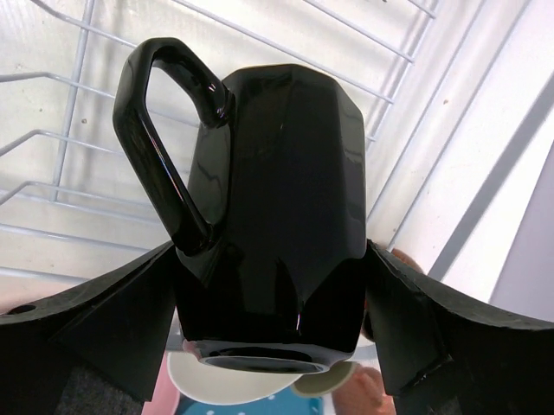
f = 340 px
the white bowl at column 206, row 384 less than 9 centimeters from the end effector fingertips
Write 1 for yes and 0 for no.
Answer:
0
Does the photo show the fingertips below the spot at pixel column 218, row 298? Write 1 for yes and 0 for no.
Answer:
0
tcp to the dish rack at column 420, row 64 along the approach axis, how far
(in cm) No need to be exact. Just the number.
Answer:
17
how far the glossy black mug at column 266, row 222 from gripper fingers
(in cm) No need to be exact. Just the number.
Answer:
4
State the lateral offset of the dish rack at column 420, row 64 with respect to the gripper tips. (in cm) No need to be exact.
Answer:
11 to the right
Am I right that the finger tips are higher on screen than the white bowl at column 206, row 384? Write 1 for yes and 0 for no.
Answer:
1
